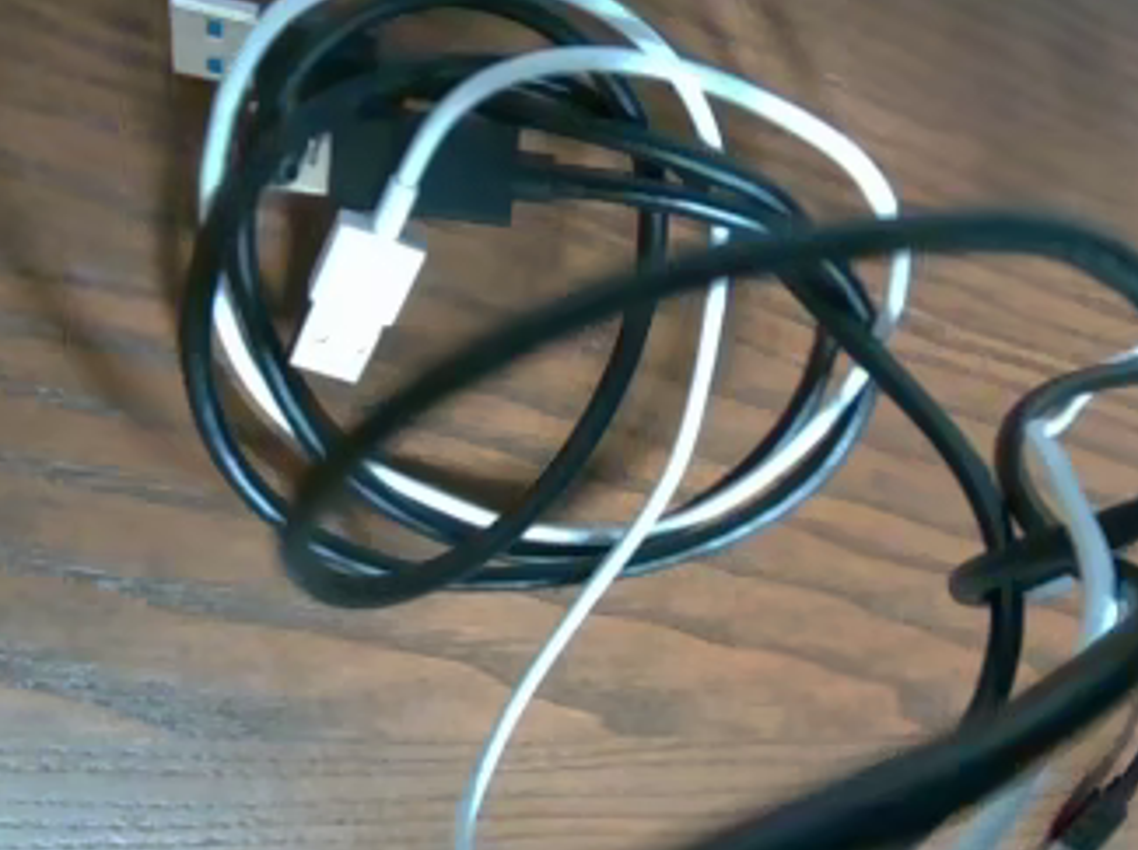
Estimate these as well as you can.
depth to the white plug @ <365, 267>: 17.6 centimeters
